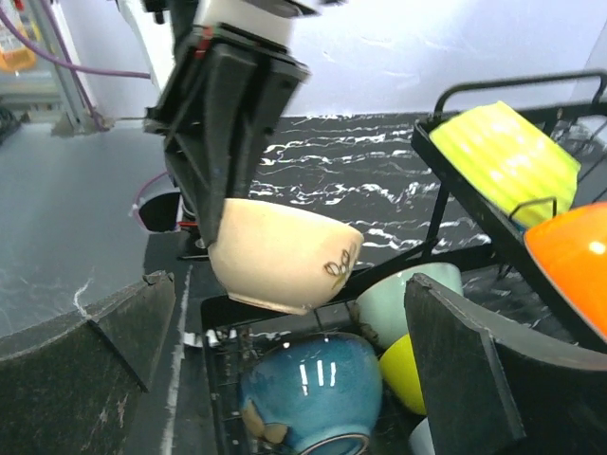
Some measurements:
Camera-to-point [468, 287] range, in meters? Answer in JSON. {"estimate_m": 0.521}
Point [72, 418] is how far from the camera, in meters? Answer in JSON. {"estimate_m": 0.084}
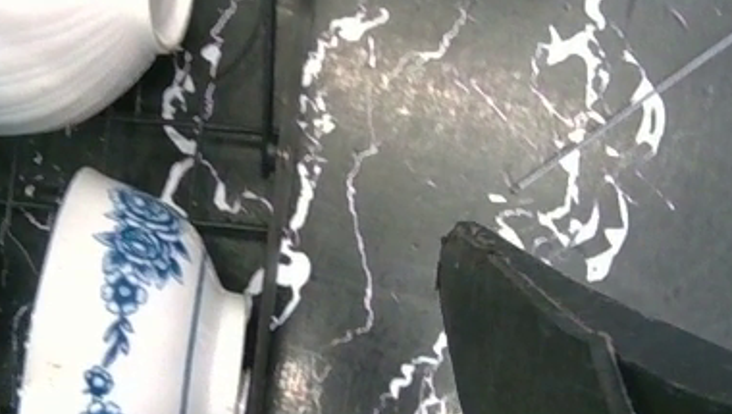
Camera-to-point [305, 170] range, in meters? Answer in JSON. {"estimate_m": 0.329}
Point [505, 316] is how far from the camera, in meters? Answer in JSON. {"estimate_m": 0.117}
